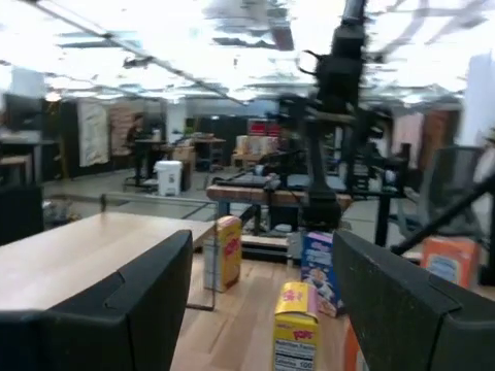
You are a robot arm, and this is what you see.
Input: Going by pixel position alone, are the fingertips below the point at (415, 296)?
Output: no
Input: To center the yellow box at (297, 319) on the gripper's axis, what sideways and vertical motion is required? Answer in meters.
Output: 0.044 meters right; 0.157 meters down
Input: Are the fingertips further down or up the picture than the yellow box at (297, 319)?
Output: up
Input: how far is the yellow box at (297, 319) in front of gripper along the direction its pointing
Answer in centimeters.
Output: 14.3 centimeters
